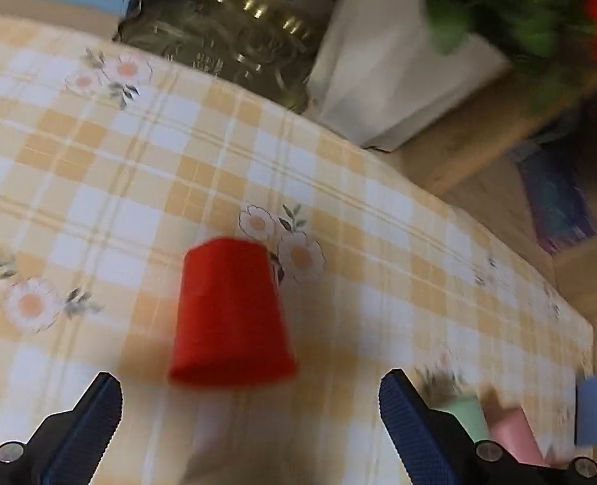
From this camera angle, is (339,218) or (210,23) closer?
(339,218)

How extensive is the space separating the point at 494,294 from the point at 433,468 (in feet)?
1.271

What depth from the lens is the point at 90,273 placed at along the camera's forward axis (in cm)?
19.0

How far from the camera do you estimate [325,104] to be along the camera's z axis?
1.209ft

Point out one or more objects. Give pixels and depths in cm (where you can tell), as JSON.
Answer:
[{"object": "glass dish", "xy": [227, 34]}, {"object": "red cup", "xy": [230, 315], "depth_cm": 16.7}]

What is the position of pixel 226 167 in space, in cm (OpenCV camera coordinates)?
(-5.1, -5.4, 26.9)

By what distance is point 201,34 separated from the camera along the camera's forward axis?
362mm

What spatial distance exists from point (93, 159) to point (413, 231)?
0.279 metres

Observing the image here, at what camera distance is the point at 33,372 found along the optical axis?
15.2cm

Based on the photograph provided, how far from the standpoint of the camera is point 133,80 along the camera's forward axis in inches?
10.22

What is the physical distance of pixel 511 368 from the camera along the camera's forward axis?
0.370 metres

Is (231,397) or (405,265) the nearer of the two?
(231,397)

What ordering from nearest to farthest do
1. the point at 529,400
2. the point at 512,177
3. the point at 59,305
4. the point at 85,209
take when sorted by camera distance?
the point at 59,305
the point at 85,209
the point at 529,400
the point at 512,177

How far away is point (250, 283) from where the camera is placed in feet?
0.597

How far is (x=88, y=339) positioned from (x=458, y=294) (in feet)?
1.078

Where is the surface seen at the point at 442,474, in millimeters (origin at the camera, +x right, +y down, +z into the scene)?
(32, 47, 64)

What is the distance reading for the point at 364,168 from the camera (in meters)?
0.349

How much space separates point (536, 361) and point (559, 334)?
12.4cm
